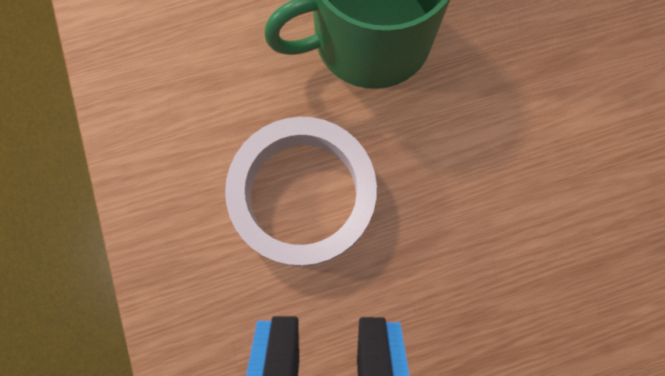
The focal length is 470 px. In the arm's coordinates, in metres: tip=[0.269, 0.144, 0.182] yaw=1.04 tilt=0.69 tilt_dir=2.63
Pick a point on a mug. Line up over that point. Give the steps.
Mug: at (364, 42)
Spot straight below the gripper: (332, 313)
Offset right in the image ≈ 0.019 m
Offset up in the image ≈ 0.167 m
Image right, in the arm's axes = (cos(yaw), sin(yaw)) = (cos(1.04), sin(1.04)) = (0.506, 0.862)
Image up, in the arm's axes = (-sin(yaw), cos(yaw)) = (-0.862, 0.506)
Move = offset right × image right + offset up × image up = 0.019 × (0.506, 0.862) + 0.167 × (-0.862, 0.506) = (-0.134, 0.101) m
Target = tip + move = (0.269, 0.144) + (-0.134, 0.101) = (0.135, 0.245) m
Distance to move = √((-0.134)² + 0.101²) = 0.168 m
Lined up before moving (within 0.02 m)? 0.168 ≥ 0.02, so no
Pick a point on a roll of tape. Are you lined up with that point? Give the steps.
Roll of tape: at (277, 142)
Spot straight below the gripper: (332, 313)
Offset right in the image ≈ -0.039 m
Offset up in the image ≈ 0.116 m
Image right, in the arm's axes = (cos(yaw), sin(yaw)) = (cos(1.04), sin(1.04)) = (0.506, 0.862)
Image up, in the arm's axes = (-sin(yaw), cos(yaw)) = (-0.862, 0.506)
Move = offset right × image right + offset up × image up = -0.039 × (0.506, 0.862) + 0.116 × (-0.862, 0.506) = (-0.120, 0.025) m
Target = tip + move = (0.269, 0.144) + (-0.120, 0.025) = (0.149, 0.169) m
Distance to move = √((-0.120)² + 0.025²) = 0.123 m
Lined up (within 0.02 m)? 0.123 ≥ 0.02, so no
